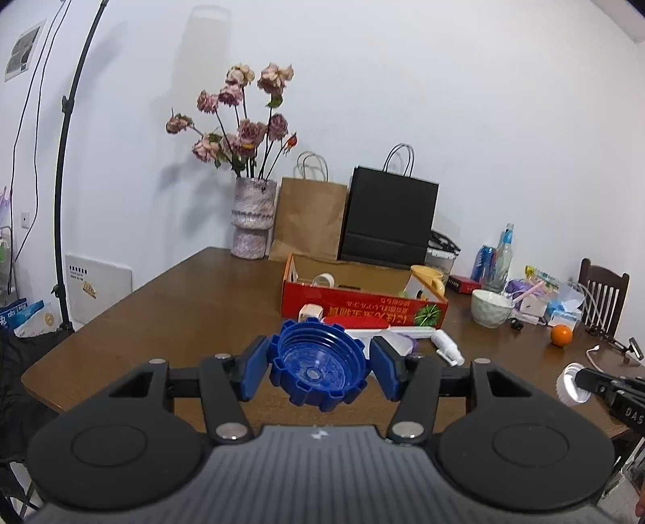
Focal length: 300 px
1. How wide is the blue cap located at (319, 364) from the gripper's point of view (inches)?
1.9
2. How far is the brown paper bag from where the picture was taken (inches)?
35.9
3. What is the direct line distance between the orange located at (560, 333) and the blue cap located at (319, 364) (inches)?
30.0
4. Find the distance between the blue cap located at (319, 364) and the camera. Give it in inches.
5.8
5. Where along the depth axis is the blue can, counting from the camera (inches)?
37.6
